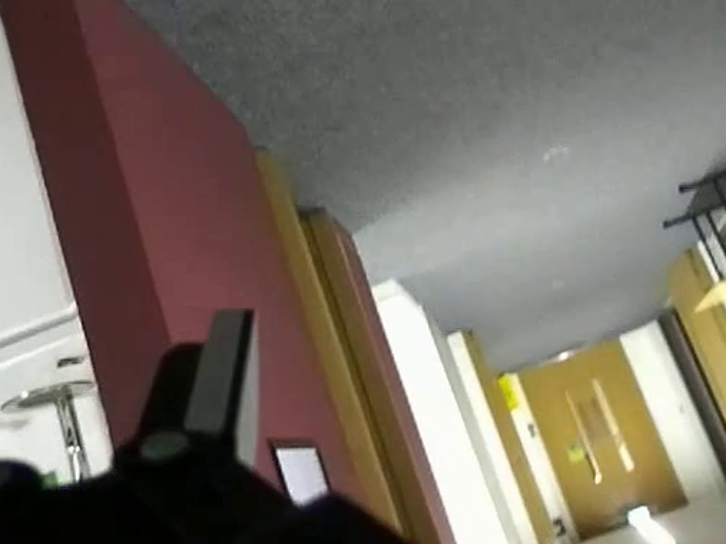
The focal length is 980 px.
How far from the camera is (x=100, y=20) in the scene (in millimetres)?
2215

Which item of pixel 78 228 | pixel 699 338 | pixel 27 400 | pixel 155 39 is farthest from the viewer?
pixel 699 338

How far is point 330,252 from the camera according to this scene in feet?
14.759

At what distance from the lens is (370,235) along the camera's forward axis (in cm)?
538.8

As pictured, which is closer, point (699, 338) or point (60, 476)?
point (60, 476)

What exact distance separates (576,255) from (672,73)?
10.950 ft

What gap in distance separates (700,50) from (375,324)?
193.9 centimetres

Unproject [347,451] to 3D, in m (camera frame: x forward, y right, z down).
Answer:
(3.064, -0.051, 0.555)

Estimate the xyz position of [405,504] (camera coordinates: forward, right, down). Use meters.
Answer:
(3.893, 0.165, 0.909)

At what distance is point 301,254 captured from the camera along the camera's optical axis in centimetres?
350.0

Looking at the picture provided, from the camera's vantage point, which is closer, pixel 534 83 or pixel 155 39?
pixel 155 39

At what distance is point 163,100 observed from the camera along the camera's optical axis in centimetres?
248.3

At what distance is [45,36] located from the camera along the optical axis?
2.056 m

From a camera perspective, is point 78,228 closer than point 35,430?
Yes

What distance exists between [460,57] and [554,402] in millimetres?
5452

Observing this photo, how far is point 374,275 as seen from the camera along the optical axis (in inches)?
246.22

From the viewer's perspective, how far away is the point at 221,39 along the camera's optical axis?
9.393ft

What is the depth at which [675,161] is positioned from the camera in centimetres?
610.0

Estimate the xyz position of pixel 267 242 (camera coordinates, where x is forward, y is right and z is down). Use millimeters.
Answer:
(3069, -303, -94)

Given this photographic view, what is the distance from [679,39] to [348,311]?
1.816 m

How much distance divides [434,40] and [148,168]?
152.5 centimetres

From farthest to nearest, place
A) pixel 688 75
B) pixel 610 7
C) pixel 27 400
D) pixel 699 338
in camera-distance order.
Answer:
1. pixel 699 338
2. pixel 688 75
3. pixel 610 7
4. pixel 27 400

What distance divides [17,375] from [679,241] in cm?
698.2
